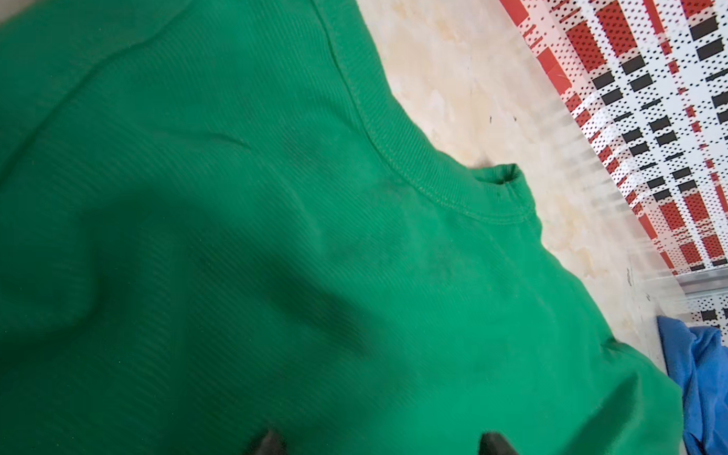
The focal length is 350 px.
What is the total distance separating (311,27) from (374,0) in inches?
3.20

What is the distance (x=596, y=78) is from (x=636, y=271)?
0.25m

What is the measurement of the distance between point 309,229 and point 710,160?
0.69m

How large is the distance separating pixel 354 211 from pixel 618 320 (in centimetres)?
35.1

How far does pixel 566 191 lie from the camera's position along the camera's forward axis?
34.2 centimetres

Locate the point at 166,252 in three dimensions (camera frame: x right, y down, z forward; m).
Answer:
(-0.050, 0.006, 0.091)

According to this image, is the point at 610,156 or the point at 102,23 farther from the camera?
the point at 610,156

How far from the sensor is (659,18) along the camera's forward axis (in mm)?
407

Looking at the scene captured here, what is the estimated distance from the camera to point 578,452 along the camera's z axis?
197 millimetres

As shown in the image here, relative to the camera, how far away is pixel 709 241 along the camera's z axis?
63.2 centimetres

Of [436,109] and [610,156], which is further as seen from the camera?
[610,156]

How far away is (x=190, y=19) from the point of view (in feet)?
0.37

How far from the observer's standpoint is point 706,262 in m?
0.67

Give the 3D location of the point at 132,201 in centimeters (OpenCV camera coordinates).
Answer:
(-5.7, -0.6, 9.0)

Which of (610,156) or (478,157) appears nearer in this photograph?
(478,157)

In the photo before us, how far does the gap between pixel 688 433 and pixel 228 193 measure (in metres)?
0.56

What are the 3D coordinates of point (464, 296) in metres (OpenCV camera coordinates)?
(0.048, 0.031, 0.163)

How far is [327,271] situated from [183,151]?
0.05m

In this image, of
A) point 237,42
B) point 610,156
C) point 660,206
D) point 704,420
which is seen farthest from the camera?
point 660,206

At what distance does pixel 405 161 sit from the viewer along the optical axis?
0.16 m

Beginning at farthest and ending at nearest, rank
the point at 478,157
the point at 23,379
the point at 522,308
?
1. the point at 478,157
2. the point at 522,308
3. the point at 23,379

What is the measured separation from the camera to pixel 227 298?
9.8 centimetres

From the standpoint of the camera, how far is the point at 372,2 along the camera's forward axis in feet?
0.67
